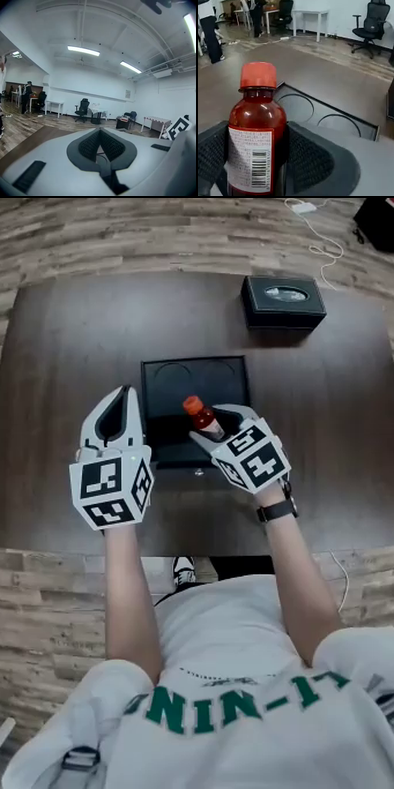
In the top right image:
The box at x=343, y=121 is at a depth of 0.9 feet.
The distance from the camera to pixel x=355, y=107 is 1.1 feet.
The actual distance between the box at x=343, y=121 and pixel x=370, y=71 is close to 7.4 feet.
Weighing pixel x=307, y=1 against pixel x=370, y=71 for camera distance, the nearer is pixel x=370, y=71.
The z-distance from the camera to pixel x=276, y=14 is 11.7 feet.
